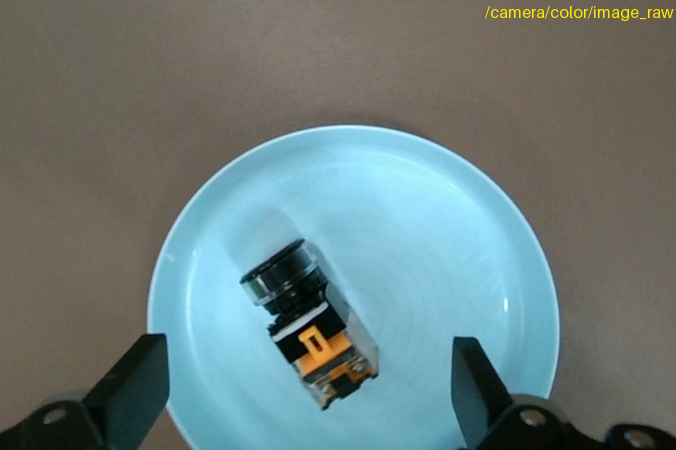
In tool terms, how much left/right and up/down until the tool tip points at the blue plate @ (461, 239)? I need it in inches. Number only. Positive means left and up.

-2.6, +1.2

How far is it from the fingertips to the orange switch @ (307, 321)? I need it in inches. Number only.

1.5

